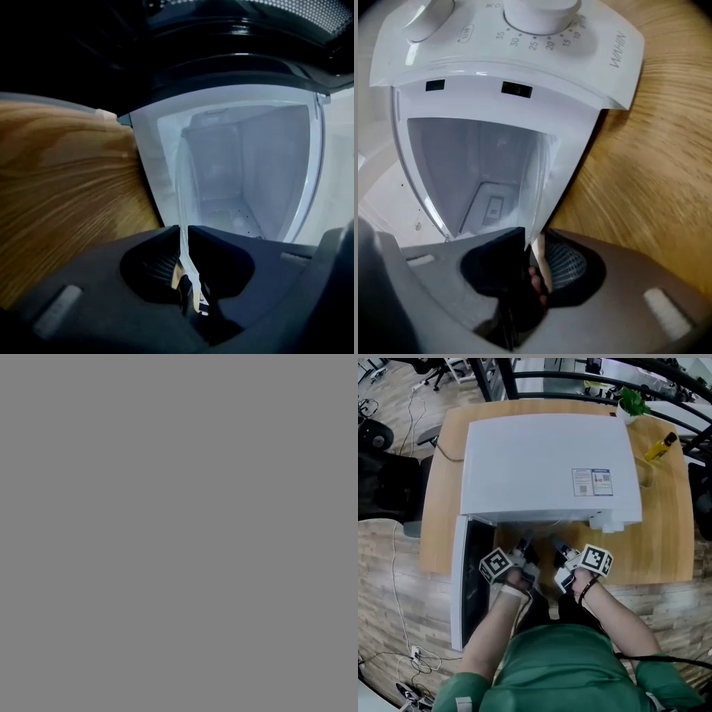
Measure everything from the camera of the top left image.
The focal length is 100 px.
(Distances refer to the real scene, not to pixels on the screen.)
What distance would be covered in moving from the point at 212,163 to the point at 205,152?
0.042 metres

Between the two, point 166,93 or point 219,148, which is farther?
point 219,148

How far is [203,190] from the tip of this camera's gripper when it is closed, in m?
0.261

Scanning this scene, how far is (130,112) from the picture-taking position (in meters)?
0.085

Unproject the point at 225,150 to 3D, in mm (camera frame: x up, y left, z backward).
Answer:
(84, -151, -302)

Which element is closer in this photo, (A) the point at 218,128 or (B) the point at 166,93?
(B) the point at 166,93

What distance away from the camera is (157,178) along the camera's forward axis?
11.3 cm

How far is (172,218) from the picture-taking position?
0.461ft

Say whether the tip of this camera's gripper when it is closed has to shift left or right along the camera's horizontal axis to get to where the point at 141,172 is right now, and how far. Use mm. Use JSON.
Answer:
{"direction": "left", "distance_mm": 61}

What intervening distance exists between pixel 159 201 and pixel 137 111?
0.101 meters

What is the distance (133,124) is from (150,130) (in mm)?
20

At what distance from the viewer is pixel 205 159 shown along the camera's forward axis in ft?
1.073

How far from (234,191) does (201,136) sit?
22.3 cm

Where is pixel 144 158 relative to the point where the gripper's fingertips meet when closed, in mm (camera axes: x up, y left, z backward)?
(71, 50, 3)

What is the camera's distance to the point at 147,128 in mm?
94

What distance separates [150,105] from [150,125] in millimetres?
19

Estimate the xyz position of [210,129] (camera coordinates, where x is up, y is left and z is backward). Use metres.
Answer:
(0.141, -0.098, -0.283)

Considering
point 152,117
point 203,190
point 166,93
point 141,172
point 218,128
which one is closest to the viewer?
point 166,93

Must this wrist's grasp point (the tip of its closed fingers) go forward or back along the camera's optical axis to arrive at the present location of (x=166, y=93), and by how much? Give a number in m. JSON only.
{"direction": "back", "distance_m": 0.044}

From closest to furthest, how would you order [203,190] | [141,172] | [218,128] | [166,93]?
1. [166,93]
2. [141,172]
3. [218,128]
4. [203,190]

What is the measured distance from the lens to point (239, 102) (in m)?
0.069

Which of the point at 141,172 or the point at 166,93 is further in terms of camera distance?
the point at 141,172

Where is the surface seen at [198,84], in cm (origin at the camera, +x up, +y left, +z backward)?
(6.7, -1.5, -5.9)

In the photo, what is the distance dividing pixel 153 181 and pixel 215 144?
10.24 inches

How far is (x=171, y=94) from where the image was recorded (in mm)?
67

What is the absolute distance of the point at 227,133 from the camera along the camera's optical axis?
0.908 feet

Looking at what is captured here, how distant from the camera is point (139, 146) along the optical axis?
102 millimetres
